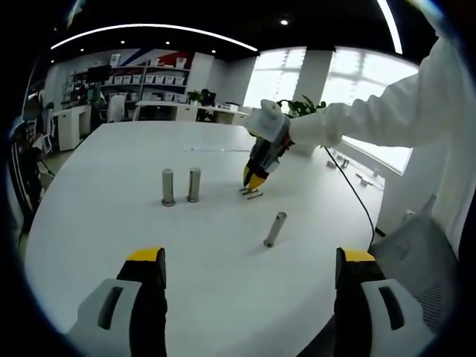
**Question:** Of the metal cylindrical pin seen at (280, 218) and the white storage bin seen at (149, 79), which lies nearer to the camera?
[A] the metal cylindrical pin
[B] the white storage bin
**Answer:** [A] the metal cylindrical pin

